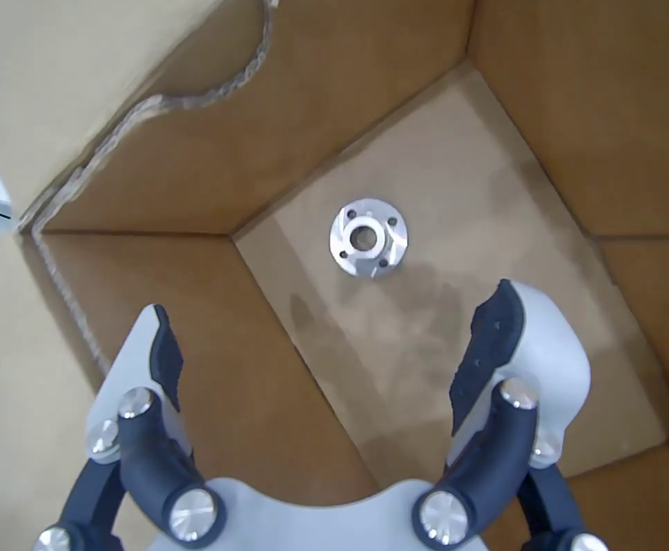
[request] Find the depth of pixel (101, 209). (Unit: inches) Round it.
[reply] about 6 inches
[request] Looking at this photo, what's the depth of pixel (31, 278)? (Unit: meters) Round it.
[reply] about 0.13 meters
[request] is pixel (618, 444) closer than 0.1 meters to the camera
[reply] no
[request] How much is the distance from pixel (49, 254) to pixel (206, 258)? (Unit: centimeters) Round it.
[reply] about 10 centimeters
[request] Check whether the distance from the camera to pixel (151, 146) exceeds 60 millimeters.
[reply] yes
